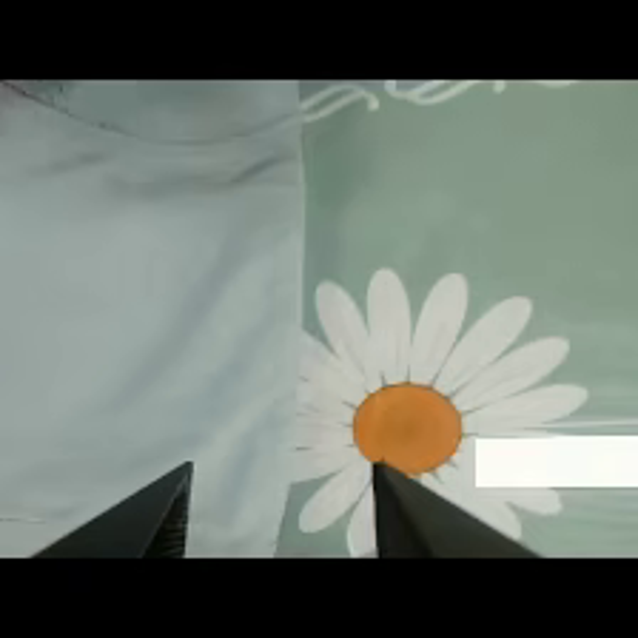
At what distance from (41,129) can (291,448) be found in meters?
0.146

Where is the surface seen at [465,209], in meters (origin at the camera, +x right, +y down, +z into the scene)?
(0.061, -0.047, 0.212)

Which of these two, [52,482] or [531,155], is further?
[52,482]

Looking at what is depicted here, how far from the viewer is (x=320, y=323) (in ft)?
0.768

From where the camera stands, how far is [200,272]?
23.2 centimetres

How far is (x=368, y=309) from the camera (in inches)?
9.04

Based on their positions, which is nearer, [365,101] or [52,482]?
[365,101]

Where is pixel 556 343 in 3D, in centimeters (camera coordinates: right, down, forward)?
(9.7, -0.4, 22.6)

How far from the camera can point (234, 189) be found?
0.718 ft

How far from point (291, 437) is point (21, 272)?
11.9cm

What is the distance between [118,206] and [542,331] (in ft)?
0.501

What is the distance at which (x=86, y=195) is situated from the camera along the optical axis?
0.226m

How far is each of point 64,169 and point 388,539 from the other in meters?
0.160

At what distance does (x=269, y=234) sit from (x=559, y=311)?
0.102 meters

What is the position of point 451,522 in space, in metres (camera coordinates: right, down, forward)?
(0.040, 0.038, 0.149)

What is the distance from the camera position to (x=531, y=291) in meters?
0.220

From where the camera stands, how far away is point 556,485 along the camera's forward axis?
24.9 centimetres

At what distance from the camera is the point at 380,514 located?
18.5 cm

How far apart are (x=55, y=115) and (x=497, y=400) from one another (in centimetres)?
18.2

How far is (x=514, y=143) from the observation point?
0.662 ft
